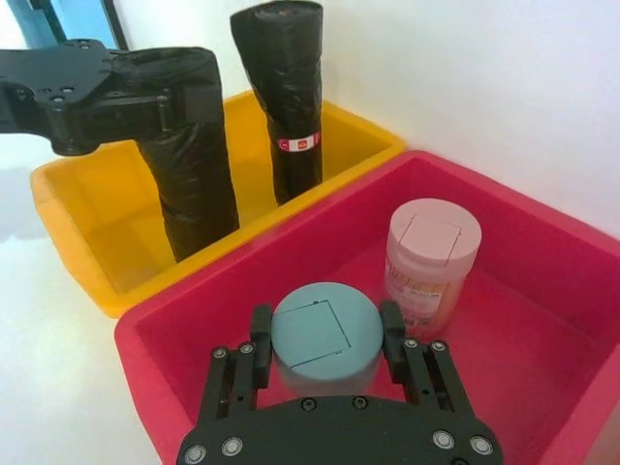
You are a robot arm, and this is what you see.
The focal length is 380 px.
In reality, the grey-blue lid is 44 millimeters wide.
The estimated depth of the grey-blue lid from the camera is 154 millimeters.
